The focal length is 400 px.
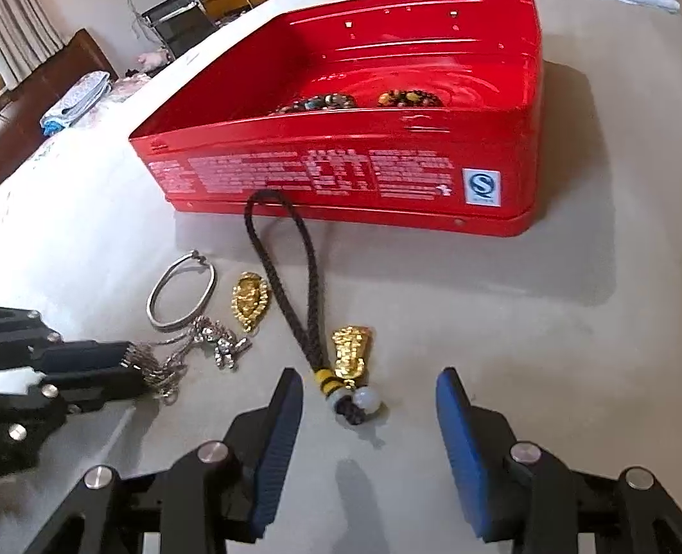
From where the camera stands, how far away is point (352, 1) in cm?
30.2

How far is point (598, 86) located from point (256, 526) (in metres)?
0.336

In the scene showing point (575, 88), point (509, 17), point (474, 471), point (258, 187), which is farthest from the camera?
point (509, 17)

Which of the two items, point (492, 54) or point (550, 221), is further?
point (492, 54)

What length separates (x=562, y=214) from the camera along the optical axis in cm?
17.0

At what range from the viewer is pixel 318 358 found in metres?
0.158

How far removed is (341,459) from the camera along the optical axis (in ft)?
0.436

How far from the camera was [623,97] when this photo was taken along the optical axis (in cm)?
21.6

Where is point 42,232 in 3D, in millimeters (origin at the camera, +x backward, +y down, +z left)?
(-356, -52, 345)

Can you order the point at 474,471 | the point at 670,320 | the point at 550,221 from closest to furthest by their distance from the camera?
1. the point at 474,471
2. the point at 670,320
3. the point at 550,221

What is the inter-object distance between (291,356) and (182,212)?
0.157 meters

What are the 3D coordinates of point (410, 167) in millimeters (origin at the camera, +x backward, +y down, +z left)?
(-162, -47, -29)

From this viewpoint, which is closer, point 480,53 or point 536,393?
point 536,393

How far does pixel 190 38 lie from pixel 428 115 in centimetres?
259.0

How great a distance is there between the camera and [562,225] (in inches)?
6.53

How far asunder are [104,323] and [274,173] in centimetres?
14.6

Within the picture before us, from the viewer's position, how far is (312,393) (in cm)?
15.3

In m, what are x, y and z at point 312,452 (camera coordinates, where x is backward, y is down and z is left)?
(-0.138, 0.066, 0.012)

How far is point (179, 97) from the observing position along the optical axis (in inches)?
10.25

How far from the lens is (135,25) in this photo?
223.0cm

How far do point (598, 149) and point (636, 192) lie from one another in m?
0.041

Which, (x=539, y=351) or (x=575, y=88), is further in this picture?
(x=575, y=88)

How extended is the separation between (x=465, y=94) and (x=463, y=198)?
0.480 feet
